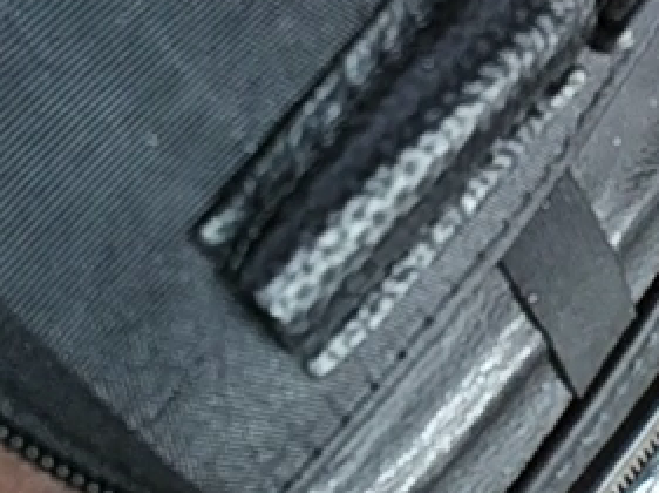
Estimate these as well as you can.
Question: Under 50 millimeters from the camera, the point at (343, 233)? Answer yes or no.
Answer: No

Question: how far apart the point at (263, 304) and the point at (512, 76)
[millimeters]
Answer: 38

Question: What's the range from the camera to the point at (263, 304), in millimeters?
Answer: 83

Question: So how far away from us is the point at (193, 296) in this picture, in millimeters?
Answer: 83

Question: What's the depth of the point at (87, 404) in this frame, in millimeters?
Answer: 79

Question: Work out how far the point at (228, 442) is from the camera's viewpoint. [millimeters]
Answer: 88

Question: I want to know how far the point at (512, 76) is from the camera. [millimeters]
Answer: 87

